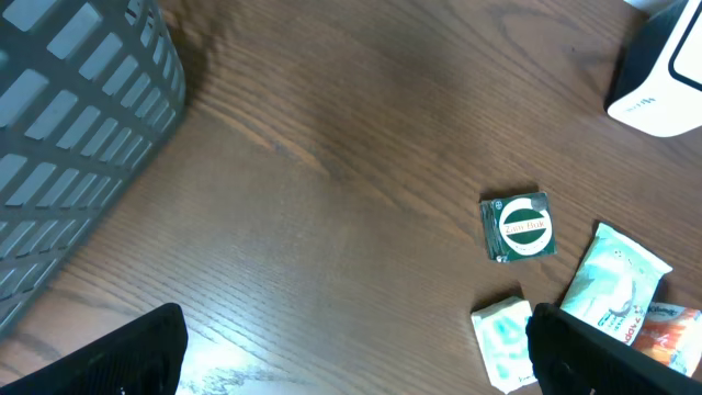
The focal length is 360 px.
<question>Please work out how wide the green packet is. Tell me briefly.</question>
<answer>Approximately 6.4 cm.</answer>
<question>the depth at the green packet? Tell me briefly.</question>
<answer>34.4 cm.</answer>
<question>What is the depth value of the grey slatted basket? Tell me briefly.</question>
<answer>It's 18.2 cm away.</answer>
